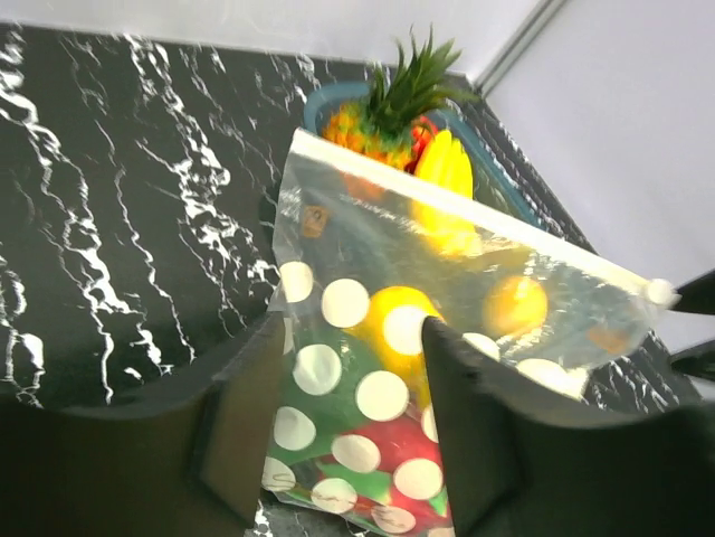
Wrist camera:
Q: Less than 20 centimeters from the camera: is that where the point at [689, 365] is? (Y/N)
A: N
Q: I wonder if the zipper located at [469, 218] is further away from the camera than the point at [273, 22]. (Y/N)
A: N
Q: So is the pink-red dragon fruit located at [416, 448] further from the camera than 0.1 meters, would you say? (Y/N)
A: Y
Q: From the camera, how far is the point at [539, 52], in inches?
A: approx. 31.0 inches
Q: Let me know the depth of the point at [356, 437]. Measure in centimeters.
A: approx. 25.6 centimeters
